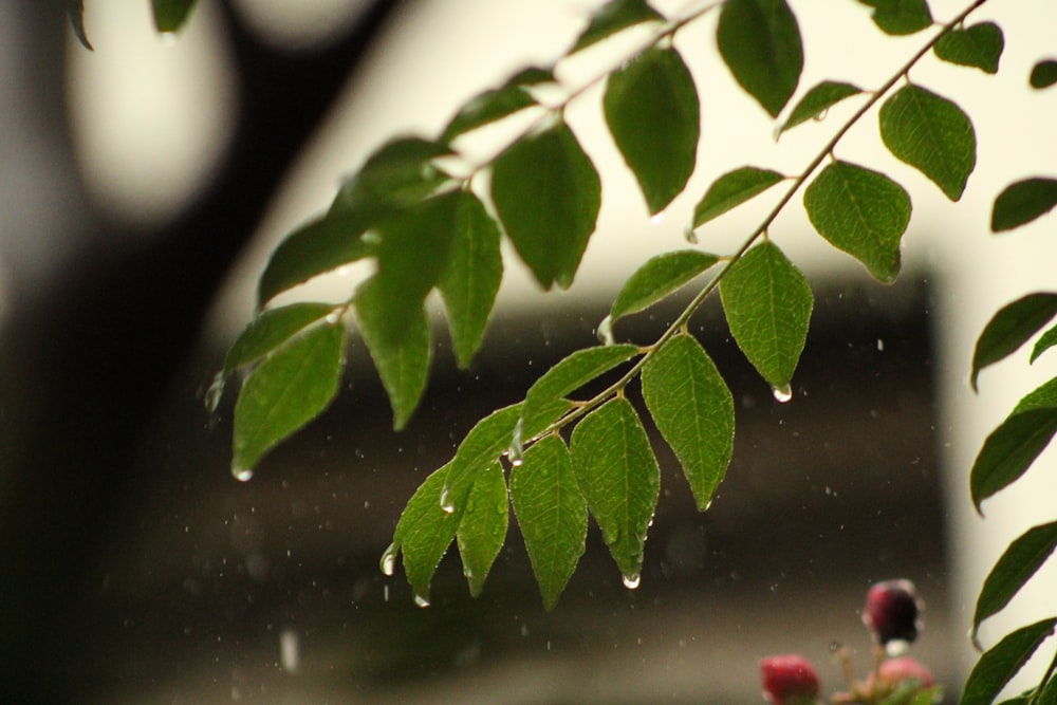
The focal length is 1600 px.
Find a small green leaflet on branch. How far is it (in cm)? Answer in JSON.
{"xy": [617, 480], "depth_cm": 30.1}
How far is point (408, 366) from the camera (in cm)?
25.6
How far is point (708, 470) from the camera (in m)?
0.301
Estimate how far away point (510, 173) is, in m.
0.252
